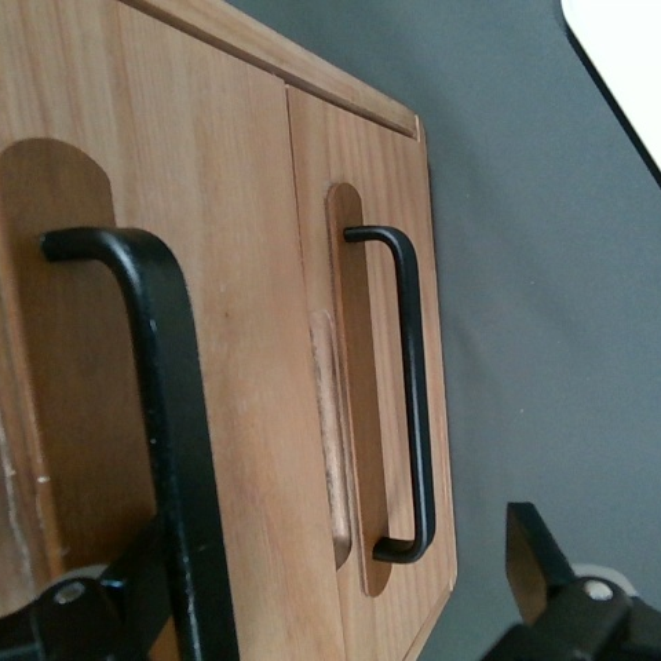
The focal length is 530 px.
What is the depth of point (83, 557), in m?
0.12
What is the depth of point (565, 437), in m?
0.36
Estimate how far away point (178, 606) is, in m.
0.12
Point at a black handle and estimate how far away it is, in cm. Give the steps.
Location: (142, 262)
Edge pixels: (101, 229), (233, 619)
Size in the image = √((233 - 101)² + (619 - 229)²) = 412 px
Real size ≈ 9.5 cm
Depth = focal length × real size / size in the image = 530 × 9.5 / 412 = 12.2 cm
